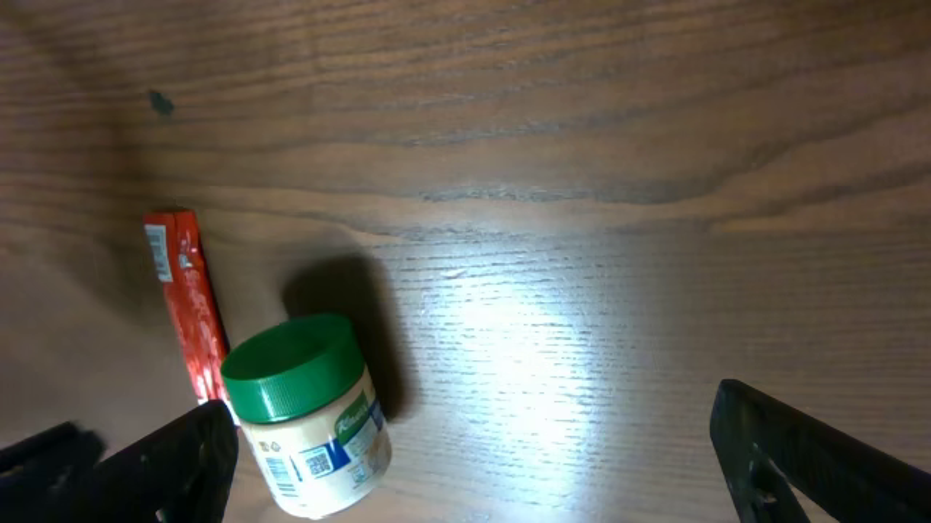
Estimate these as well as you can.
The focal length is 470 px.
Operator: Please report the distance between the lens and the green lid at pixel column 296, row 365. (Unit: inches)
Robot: 8
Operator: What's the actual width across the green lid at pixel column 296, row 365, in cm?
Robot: 6
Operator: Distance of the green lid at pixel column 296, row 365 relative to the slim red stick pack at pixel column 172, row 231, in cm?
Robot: 12
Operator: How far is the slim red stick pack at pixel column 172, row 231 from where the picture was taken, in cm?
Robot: 26
